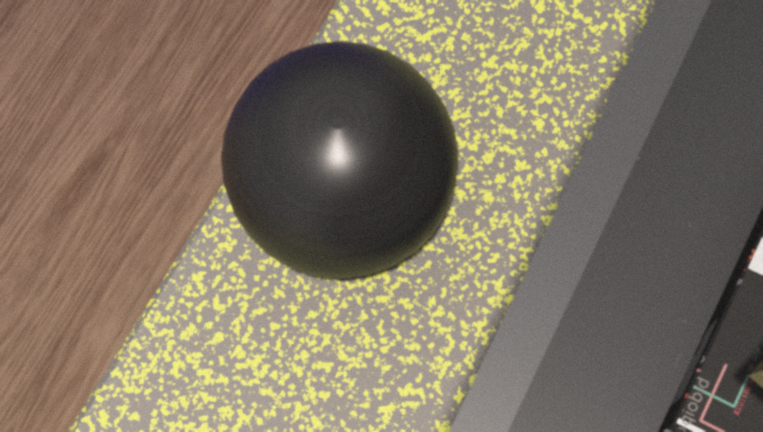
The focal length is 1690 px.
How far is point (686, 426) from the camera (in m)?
0.41
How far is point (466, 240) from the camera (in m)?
0.46
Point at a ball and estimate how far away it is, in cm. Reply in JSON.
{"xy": [339, 159], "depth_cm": 40.1}
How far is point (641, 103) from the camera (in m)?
0.29
